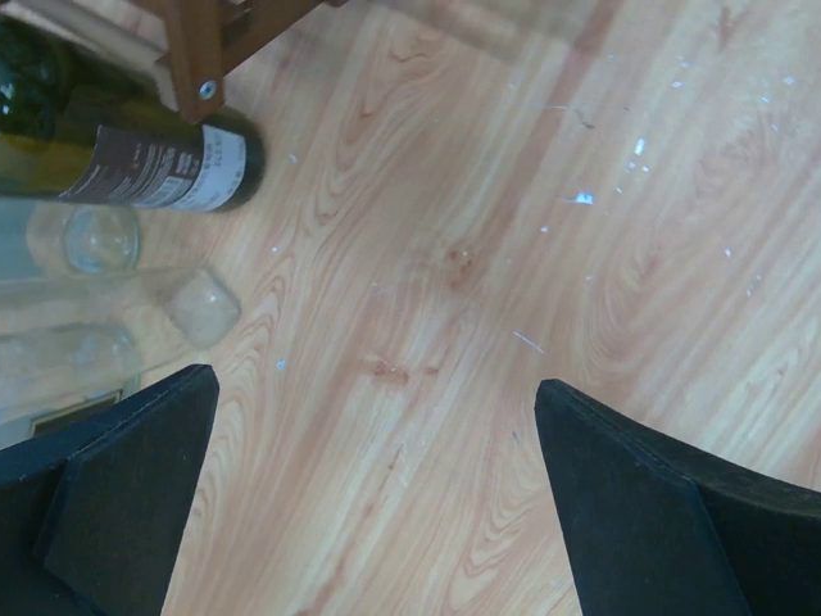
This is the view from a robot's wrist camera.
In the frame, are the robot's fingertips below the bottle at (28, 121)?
yes
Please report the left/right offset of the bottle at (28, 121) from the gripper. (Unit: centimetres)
left by 13.5
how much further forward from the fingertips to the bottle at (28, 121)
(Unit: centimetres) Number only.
10.8
